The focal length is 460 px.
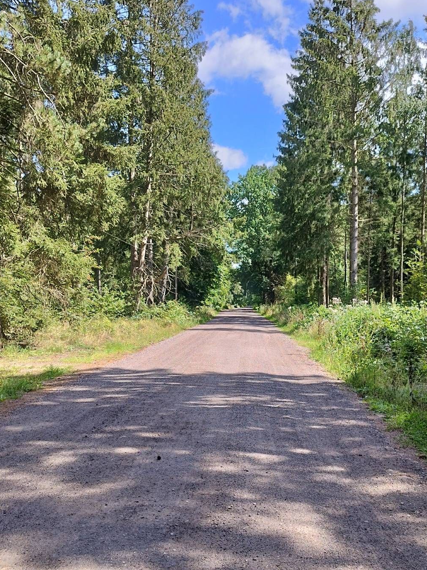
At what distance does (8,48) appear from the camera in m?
12.0

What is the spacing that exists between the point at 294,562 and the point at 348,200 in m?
22.8

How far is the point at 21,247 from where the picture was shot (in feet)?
41.8

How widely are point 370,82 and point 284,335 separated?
11.1 meters

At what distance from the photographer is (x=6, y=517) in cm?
341

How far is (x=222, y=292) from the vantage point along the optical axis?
2179 inches

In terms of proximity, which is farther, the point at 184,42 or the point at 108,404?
the point at 184,42

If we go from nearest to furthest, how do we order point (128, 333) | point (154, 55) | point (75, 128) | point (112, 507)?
point (112, 507)
point (75, 128)
point (128, 333)
point (154, 55)

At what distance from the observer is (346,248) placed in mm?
33983

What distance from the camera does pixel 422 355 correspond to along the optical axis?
8363 millimetres

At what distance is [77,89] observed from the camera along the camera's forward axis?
14.3m

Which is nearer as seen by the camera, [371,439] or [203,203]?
[371,439]

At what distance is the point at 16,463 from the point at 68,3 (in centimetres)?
1313

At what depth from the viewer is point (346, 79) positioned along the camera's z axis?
19694mm

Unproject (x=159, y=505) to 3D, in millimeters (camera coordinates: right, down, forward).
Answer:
(-439, 1773, 3564)

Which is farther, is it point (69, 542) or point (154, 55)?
point (154, 55)

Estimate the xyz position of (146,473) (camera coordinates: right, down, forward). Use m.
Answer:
(-0.63, 1.78, 4.23)

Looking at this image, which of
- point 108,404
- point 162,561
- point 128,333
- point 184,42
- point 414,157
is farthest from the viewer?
point 414,157

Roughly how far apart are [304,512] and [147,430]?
8.72 feet

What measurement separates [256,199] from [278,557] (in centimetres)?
5338

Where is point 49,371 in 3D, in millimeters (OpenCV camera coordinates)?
(-3395, 1838, 9742)

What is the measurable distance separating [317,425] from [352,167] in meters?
17.0

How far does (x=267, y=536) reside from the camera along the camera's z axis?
3.09m
